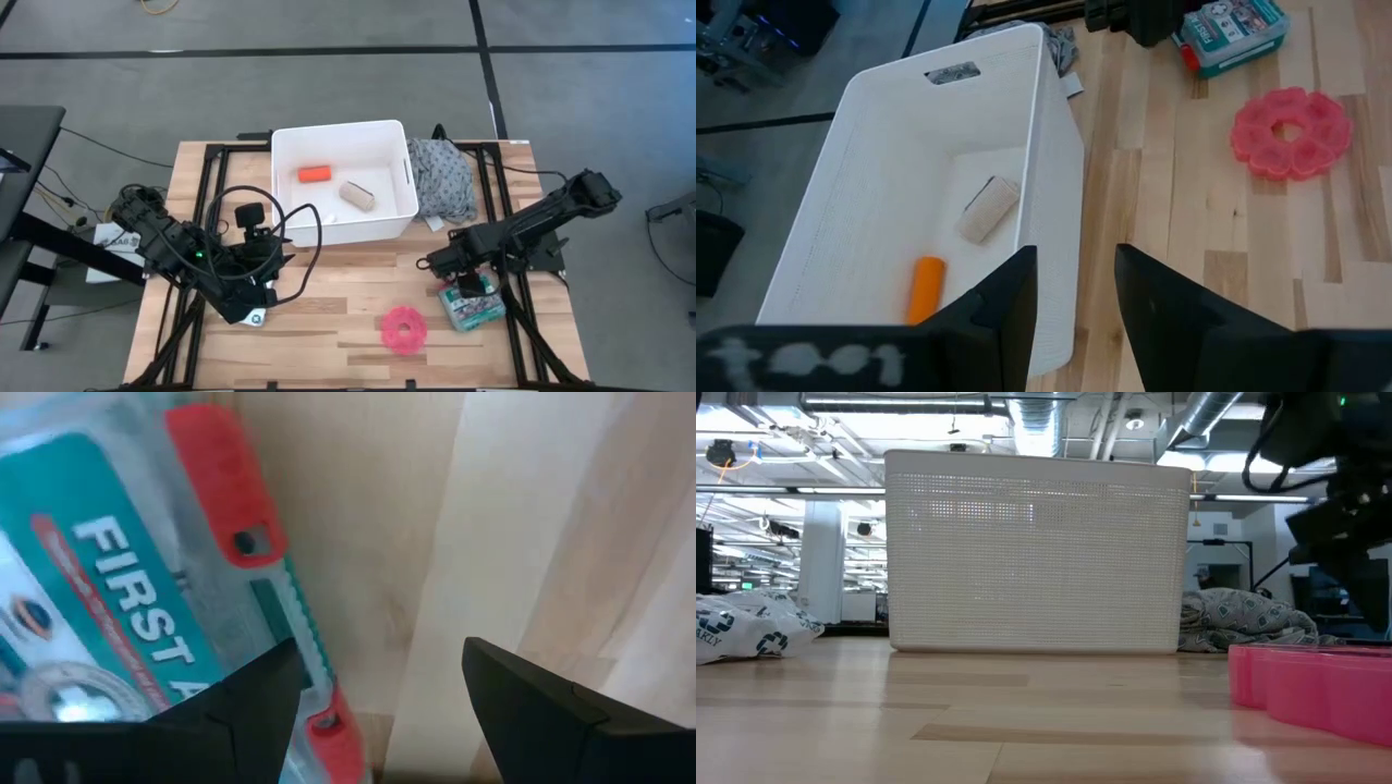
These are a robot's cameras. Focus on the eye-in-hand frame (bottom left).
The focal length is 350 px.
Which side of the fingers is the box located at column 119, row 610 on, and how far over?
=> 2.6 inches left
